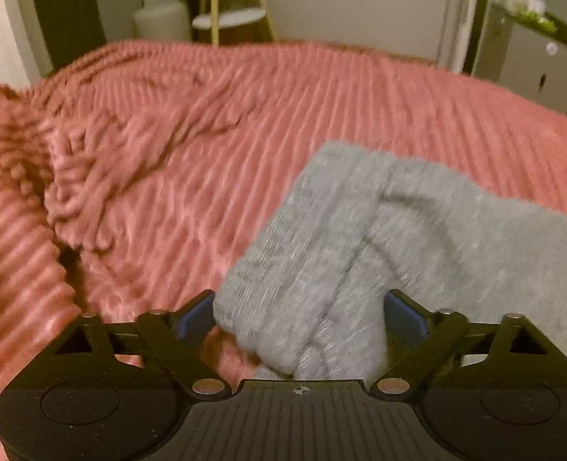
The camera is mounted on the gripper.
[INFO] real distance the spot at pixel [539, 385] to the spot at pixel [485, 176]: 22.4 centimeters
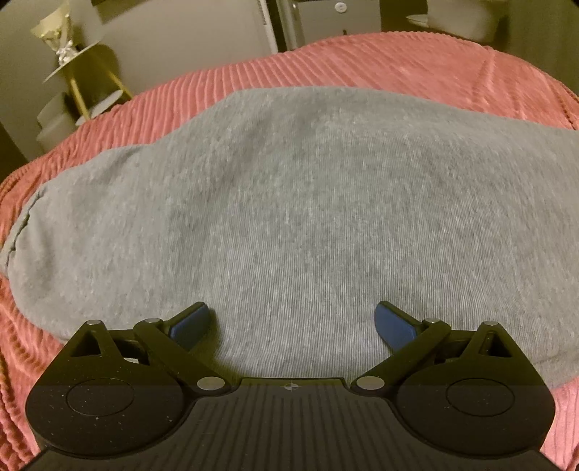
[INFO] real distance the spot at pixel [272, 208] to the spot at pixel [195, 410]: 12.8 centimeters
